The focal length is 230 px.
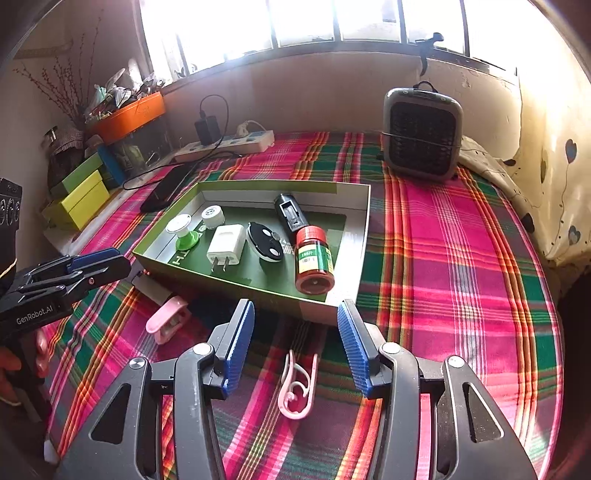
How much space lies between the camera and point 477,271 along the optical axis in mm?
174

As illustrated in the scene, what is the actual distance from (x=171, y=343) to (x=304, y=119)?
0.51m

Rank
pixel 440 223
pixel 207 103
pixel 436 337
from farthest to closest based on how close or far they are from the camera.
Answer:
pixel 207 103, pixel 440 223, pixel 436 337

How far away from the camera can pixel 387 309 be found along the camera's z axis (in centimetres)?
17.0

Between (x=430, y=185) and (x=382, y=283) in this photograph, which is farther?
(x=430, y=185)

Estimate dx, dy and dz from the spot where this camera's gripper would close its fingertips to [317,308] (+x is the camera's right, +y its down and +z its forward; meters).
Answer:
(0.015, 0.005, 0.024)

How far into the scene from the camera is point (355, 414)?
4.71 inches

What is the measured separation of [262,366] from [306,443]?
69 millimetres

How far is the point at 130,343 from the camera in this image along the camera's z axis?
0.18m

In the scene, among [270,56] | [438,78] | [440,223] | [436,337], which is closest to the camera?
[436,337]

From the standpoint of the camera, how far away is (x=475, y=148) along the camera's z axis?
31.7 centimetres

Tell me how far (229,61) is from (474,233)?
2.010 ft

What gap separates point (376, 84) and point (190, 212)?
0.43 metres

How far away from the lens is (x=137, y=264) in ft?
0.85

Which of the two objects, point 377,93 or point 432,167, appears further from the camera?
point 377,93

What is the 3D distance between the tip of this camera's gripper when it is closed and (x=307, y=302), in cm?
2.4

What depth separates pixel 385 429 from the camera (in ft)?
0.14

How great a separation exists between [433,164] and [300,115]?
1.094 feet

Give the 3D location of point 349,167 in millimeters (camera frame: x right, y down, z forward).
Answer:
(86, -124, 331)

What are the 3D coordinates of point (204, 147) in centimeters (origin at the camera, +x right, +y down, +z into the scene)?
(-21.4, -24.0, 47.6)

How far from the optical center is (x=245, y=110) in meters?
0.49

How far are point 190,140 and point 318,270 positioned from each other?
25.40 inches

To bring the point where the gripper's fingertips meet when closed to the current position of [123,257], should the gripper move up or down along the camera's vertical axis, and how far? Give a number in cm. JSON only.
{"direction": "up", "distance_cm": 2.8}

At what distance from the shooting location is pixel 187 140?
597mm

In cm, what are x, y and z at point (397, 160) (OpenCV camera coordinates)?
(15.2, -12.9, 29.4)

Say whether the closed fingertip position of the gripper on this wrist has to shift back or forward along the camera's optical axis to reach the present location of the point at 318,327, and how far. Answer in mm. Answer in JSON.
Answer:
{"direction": "forward", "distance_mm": 42}

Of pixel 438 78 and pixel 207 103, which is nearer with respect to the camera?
pixel 438 78
